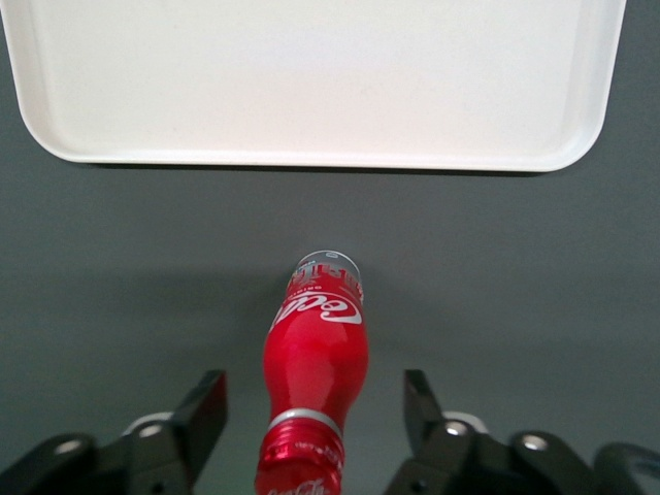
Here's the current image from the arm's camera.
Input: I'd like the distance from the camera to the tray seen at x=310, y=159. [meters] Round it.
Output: 0.27
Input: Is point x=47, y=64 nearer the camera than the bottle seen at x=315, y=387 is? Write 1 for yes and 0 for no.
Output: 0
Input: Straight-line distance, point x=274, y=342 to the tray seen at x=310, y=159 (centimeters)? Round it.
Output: 14
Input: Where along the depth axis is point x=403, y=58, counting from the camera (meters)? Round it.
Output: 0.26
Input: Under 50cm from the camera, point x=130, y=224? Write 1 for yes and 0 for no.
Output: 1
